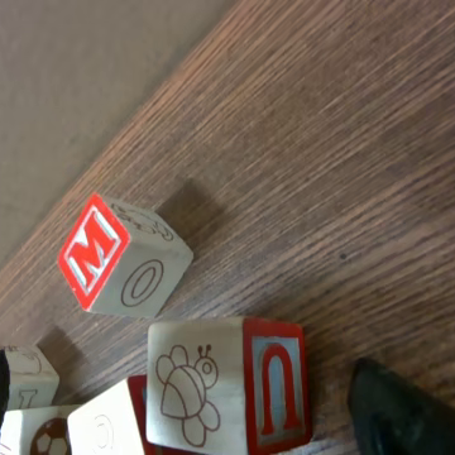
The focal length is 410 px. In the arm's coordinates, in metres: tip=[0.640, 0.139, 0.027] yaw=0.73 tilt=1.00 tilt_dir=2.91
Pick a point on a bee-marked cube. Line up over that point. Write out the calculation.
Bee-marked cube: at (226, 368)
Where the gripper would land: (189, 376)
Error right in the picture ≈ 0.011 m
Error up in the picture ≈ 0.002 m
Picture right, in the arm's axes = (cos(yaw), sin(yaw)) = (cos(0.73), sin(0.73)) = (0.745, 0.667)
Picture up, in the arm's axes = (-sin(yaw), cos(yaw)) = (-0.667, 0.745)
Move = error right × picture right + error up × picture up = 0.011 × (0.745, 0.667) + 0.002 × (-0.667, 0.745) = (0.007, 0.009) m
Goal = tip + move = (0.640, 0.139) + (0.007, 0.009) = (0.647, 0.148) m
Length of the move = √(0.007² + 0.009²) = 0.011 m
Lined up before the move (within 0.02 m)? 0.011 < 0.02, so yes
